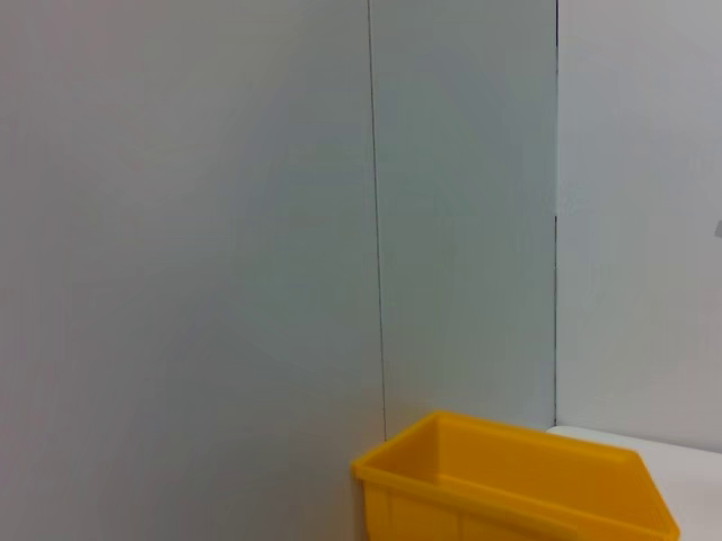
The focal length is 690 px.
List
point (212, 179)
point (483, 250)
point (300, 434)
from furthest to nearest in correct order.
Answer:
point (483, 250) → point (300, 434) → point (212, 179)

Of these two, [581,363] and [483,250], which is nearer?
[483,250]

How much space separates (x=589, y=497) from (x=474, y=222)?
0.277 m

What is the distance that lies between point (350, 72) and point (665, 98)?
456 mm

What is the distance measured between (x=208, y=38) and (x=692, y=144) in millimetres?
606

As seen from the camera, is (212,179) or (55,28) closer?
(55,28)

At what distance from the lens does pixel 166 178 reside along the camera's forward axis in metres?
0.381

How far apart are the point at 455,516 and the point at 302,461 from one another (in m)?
0.117

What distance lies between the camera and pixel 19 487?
326 mm

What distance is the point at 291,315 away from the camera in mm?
474

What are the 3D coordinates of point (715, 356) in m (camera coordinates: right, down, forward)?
(0.426, 0.099, 0.815)

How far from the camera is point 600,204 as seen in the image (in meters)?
0.848

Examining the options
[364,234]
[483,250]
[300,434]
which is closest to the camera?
[300,434]

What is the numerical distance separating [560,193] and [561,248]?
71 millimetres

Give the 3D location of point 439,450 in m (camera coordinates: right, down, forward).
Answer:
(0.081, 0.166, 0.644)

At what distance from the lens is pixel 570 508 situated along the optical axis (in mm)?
580

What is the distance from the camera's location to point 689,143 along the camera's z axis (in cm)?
78.5

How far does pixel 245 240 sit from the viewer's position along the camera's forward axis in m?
0.433

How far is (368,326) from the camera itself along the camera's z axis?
552 mm

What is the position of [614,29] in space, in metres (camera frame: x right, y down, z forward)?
(0.301, -0.281, 0.799)

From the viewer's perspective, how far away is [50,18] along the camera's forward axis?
1.054 feet

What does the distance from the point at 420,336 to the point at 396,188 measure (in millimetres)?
140

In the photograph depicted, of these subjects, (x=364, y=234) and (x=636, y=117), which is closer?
(x=364, y=234)
